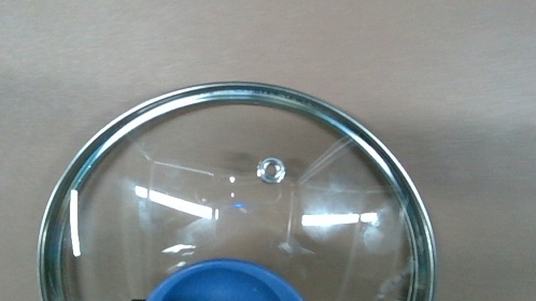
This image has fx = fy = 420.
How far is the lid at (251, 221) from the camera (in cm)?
18.2
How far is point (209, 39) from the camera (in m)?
0.174
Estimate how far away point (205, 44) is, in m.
0.174
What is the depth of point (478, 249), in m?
0.184
